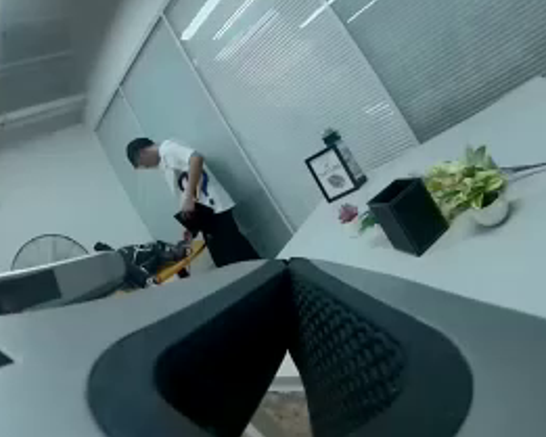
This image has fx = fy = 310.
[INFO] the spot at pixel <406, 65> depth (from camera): 1.261 m
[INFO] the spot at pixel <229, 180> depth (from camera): 2.450 m
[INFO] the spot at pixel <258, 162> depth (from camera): 2.154 m
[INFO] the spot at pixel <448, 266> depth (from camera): 0.497 m
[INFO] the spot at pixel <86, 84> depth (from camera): 3.187 m
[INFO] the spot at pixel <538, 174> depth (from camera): 0.483 m
